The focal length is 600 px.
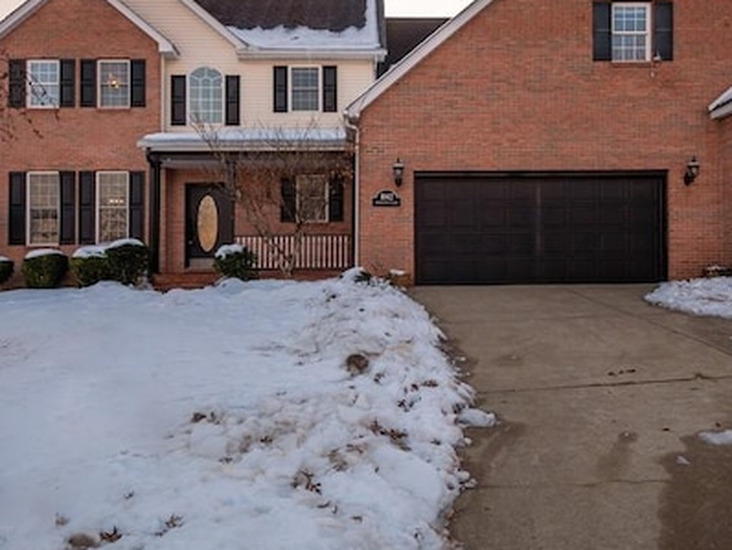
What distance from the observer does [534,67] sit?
1218 centimetres

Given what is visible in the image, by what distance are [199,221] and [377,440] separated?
44.9 ft

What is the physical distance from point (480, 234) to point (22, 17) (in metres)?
13.3

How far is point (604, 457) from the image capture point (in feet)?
14.0

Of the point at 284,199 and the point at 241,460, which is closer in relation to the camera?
the point at 241,460

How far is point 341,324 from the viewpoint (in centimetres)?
758

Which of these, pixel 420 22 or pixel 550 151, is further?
pixel 420 22

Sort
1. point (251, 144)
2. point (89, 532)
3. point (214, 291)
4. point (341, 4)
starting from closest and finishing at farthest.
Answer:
1. point (89, 532)
2. point (214, 291)
3. point (251, 144)
4. point (341, 4)

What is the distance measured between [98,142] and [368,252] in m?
8.55

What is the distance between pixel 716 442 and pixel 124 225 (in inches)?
590

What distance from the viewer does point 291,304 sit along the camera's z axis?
995 centimetres

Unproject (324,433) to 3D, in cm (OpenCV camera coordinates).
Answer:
(-28, 109, 432)

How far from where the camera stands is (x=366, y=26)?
688 inches

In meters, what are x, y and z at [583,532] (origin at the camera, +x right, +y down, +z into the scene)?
(1.20, 1.40, 3.37)

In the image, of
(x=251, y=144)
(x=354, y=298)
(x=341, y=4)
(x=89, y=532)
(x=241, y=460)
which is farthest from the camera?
(x=341, y=4)

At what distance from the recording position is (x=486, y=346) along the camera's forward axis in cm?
748

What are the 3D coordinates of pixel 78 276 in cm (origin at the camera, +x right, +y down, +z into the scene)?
(-642, -1, 1382)

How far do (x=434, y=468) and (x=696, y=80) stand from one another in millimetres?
11680

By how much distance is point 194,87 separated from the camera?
648 inches

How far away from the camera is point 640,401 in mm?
5287

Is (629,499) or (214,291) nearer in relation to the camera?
(629,499)

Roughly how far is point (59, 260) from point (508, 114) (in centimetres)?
1095

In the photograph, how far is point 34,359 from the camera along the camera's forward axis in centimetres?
669
